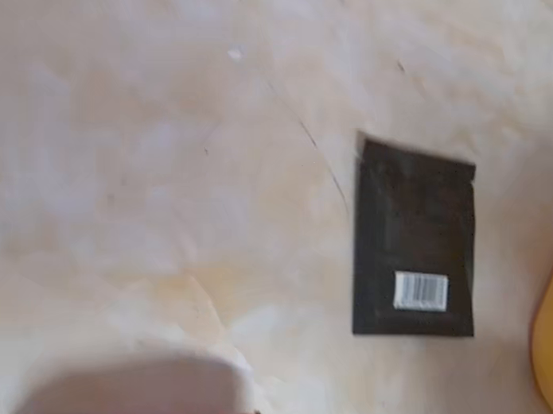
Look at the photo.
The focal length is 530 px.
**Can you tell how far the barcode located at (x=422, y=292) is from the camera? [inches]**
10.9 in

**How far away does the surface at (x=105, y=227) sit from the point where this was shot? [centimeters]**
20.0 cm

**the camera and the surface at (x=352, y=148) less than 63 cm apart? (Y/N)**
Y

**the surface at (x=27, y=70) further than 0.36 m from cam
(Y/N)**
N

